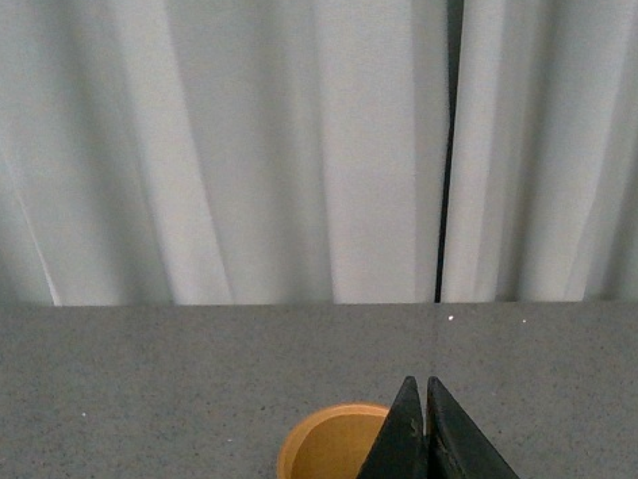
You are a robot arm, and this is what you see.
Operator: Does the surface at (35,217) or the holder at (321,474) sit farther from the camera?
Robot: the surface at (35,217)
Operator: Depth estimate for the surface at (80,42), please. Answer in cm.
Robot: 54.5 centimetres
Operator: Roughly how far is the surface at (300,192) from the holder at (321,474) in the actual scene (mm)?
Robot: 368 millimetres
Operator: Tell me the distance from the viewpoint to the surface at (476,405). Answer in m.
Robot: 0.483 metres
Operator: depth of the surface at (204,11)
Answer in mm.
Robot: 503 millimetres
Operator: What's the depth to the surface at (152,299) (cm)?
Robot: 72.0 centimetres
